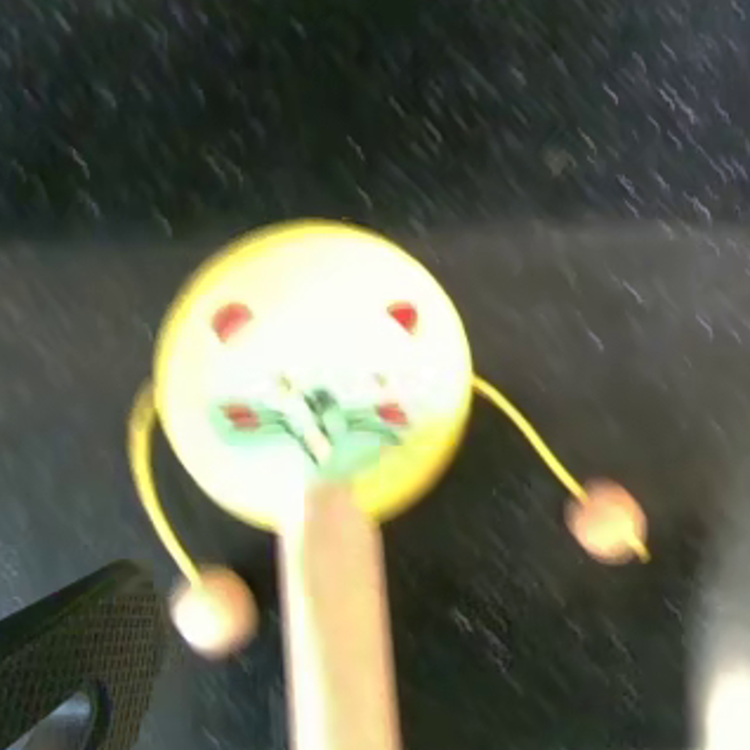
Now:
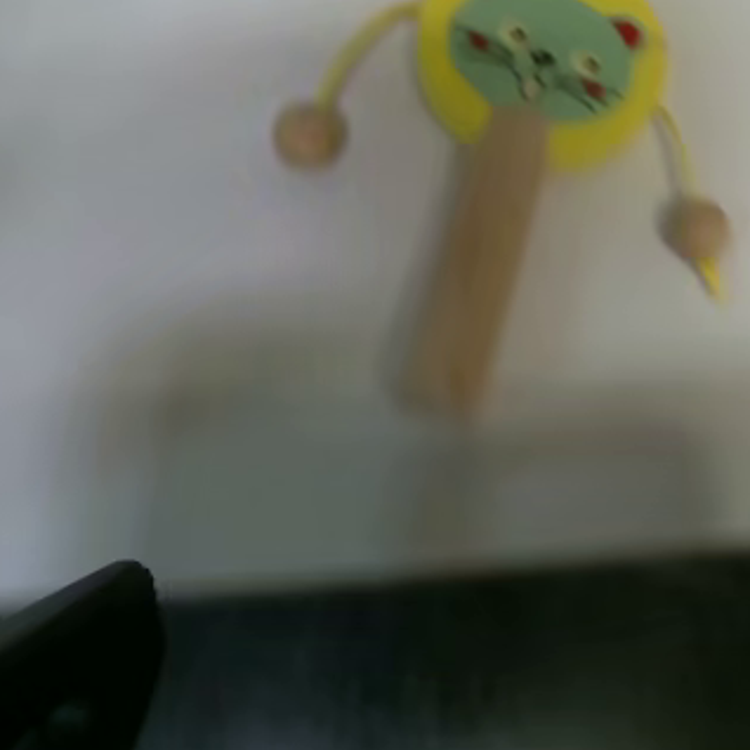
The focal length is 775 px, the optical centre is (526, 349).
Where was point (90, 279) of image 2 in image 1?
out of view
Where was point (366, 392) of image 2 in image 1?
out of view
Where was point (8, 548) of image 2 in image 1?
out of view
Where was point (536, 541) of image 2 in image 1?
out of view
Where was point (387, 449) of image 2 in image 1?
out of view
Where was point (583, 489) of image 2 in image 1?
out of view
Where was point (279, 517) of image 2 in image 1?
out of view
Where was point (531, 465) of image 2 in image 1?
out of view
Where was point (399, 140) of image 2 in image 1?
out of view
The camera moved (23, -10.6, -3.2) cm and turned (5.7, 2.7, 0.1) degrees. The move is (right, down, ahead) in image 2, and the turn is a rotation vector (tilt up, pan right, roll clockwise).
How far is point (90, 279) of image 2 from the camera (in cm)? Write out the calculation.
Same point in image 1: out of view, so can't triangulate
Estimated depth: about 13.1 cm
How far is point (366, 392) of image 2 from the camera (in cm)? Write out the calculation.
Same point in image 1: out of view, so can't triangulate
Estimated depth: about 13.4 cm
